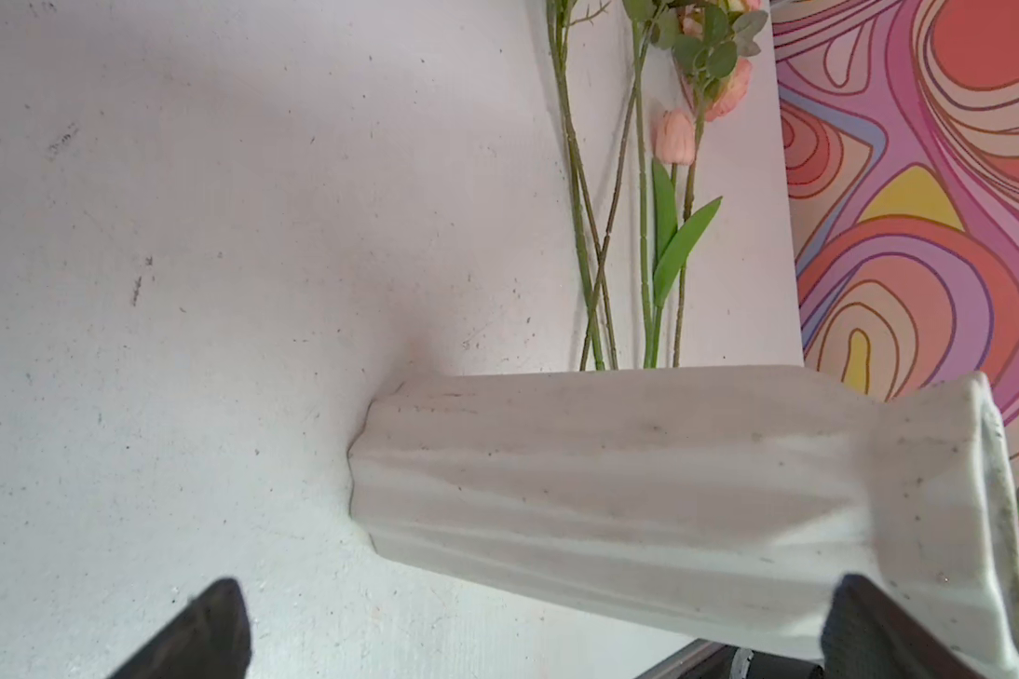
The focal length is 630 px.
* **the white vase longest dimension:** 24.1 centimeters
* **Euclidean distance the pink rose at (672, 140) to the white vase at (678, 500):** 39.7 centimeters
* **distance from camera to the pink rose at (672, 140):** 53.2 centimeters
* **distance camera to the white vase:** 17.7 centimeters
